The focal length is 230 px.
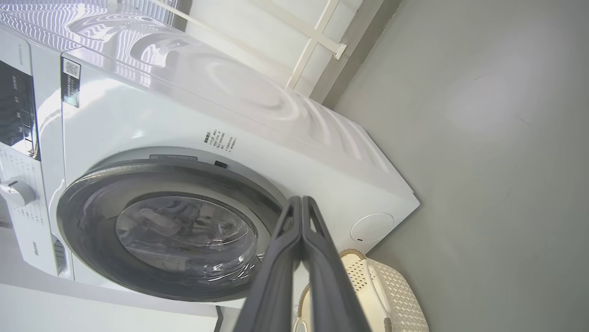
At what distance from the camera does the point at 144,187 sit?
0.361 m

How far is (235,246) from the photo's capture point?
51.7 cm

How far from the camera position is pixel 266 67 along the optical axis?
106.6 centimetres

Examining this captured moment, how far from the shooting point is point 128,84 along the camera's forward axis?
29.9 centimetres

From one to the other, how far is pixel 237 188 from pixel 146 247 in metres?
0.310

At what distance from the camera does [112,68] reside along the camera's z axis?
0.301 m

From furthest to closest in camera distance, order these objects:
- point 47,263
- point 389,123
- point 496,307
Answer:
1. point 389,123
2. point 47,263
3. point 496,307

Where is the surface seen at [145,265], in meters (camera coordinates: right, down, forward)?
(-0.351, 0.237, 0.520)

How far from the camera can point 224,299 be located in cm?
56.9

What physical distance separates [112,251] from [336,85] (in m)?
0.970

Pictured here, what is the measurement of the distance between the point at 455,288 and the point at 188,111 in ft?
1.758

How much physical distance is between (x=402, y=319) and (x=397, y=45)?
2.774 feet

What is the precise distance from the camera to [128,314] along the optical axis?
134.7 cm

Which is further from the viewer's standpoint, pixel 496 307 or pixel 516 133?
pixel 516 133

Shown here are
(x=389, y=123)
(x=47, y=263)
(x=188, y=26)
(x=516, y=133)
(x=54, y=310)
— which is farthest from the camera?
(x=54, y=310)

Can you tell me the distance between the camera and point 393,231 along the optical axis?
0.552 meters

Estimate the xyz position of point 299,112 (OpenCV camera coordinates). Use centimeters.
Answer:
(1.4, -12.8, 54.5)

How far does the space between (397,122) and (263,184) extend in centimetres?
49.7

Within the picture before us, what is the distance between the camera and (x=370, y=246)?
54.8 centimetres

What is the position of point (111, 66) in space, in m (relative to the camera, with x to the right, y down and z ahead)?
(-0.255, -0.137, 0.303)

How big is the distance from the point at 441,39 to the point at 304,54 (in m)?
0.562

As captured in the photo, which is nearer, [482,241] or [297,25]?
[482,241]
